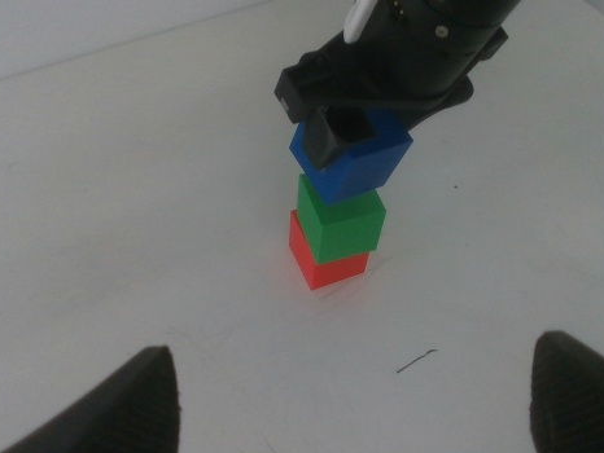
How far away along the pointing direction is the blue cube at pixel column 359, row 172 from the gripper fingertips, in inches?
Counting only the direction the gripper points, the blue cube at pixel column 359, row 172 is ahead of the jaw tips by 9.8 inches.
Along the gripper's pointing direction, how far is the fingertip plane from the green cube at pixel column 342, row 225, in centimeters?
Counting only the direction the gripper points, the green cube at pixel column 342, row 225 is ahead of the jaw tips by 29.3 centimeters.
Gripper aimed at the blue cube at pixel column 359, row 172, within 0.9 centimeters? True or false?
False.
